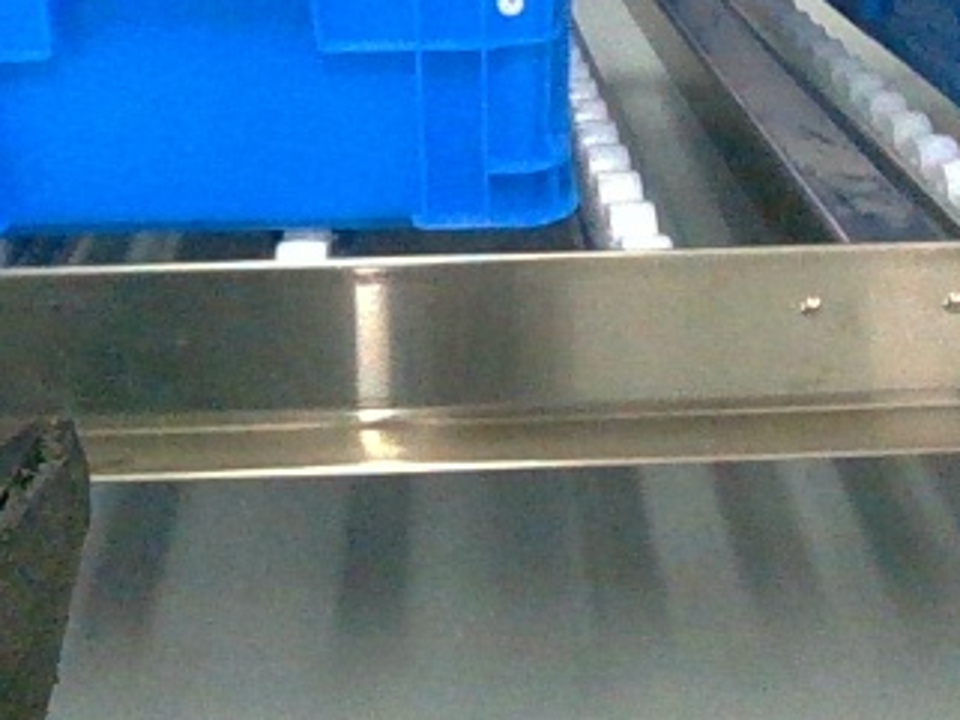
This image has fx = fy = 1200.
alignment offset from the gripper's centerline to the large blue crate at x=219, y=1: left: 105mm and down: 102mm
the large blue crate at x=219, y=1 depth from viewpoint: 468mm
